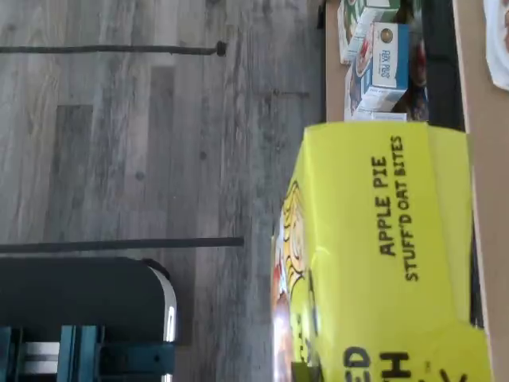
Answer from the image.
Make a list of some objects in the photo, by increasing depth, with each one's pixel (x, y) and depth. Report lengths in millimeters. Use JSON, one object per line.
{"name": "blue and white box", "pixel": [378, 76], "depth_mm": 825}
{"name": "green and white box", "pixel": [355, 17], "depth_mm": 909}

